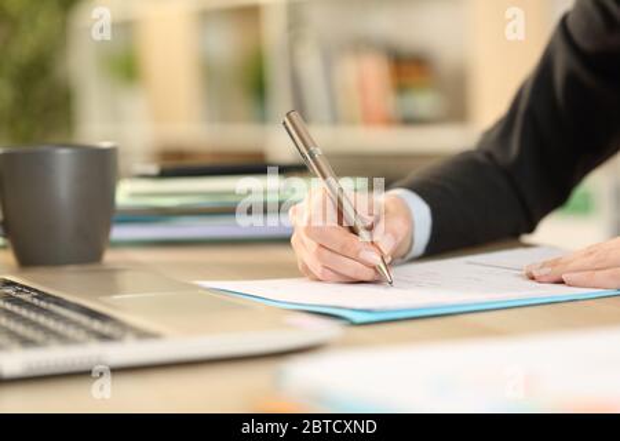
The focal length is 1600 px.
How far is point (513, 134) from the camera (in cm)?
147.4
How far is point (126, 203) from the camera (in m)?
1.504
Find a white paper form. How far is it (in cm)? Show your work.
Position in the image: (420, 283)
Endpoints: (200, 283), (594, 291)
Span in pixels = sqrt((594 - 200)^2 + (291 - 283)^2) = 394 px
Real span ≈ 28.1 cm
Distance = focal length * real span / span in pixels = 1600 * 28.1 / 394 = 114.1 cm
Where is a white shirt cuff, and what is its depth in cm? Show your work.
Position in the image: (418, 221)
Endpoints: (411, 190), (422, 254)
Span in pixels = sqrt((422 - 411)^2 + (254 - 190)^2) = 65 px
Real span ≈ 5.3 cm
Distance = focal length * real span / span in pixels = 1600 * 5.3 / 65 = 130.5 cm
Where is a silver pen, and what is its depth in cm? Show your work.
Position in the image: (329, 182)
Endpoints: (287, 113), (393, 283)
Span in pixels = sqrt((393 - 287)^2 + (283 - 113)^2) = 200 px
Real span ≈ 14.9 cm
Distance = focal length * real span / span in pixels = 1600 * 14.9 / 200 = 119.2 cm
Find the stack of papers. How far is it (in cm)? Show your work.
Position in the image: (199, 210)
Endpoints: (117, 212), (302, 196)
Span in pixels = sqrt((302 - 117)^2 + (212 - 196)^2) = 186 px
Real span ≈ 17.0 cm
Distance = focal length * real span / span in pixels = 1600 * 17.0 / 186 = 146.2 cm
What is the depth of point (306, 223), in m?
1.225
